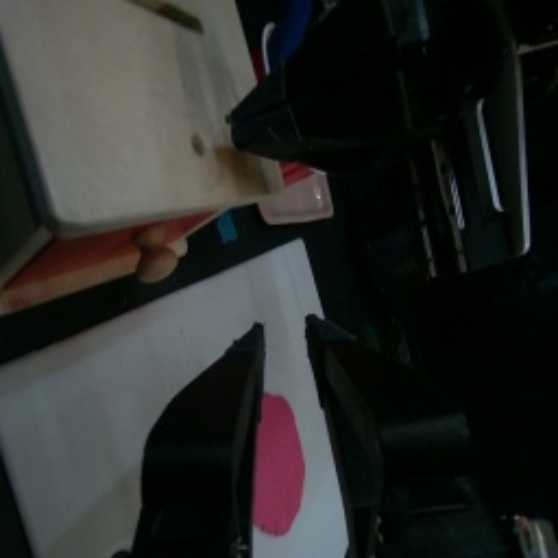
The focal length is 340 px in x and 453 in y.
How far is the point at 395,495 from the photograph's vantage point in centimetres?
7.1

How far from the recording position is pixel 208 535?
6.7 cm

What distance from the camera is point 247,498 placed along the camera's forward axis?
10.3 centimetres

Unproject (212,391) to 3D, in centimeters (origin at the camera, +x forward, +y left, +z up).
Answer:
(9.0, 1.8, -2.2)

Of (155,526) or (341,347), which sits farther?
(341,347)

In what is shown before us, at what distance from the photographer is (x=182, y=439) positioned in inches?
2.86

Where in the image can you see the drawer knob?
(158, 258)

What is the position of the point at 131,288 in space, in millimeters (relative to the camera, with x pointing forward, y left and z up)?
(205, 89, -4)

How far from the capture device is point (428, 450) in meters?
0.072

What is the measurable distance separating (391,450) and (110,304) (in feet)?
0.558

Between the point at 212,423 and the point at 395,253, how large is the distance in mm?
473

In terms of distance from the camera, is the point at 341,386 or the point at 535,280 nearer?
the point at 341,386

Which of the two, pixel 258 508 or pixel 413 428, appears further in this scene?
pixel 258 508

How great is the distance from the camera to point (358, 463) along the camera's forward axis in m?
0.107

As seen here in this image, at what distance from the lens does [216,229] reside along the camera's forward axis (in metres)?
0.278

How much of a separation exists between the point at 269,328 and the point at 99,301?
151mm

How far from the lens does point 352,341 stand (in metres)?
0.114
